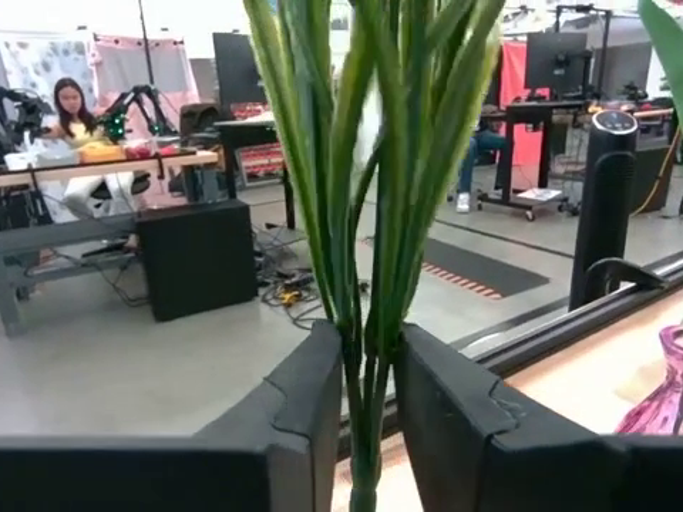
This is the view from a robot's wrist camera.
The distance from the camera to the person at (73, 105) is 3.68 m.
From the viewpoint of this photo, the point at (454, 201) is 4.75 m away.
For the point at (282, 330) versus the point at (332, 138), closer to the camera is the point at (332, 138).
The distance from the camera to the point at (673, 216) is 3.81 m.
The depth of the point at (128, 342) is 2.29 m.
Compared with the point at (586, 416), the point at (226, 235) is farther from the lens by 2.20 m.
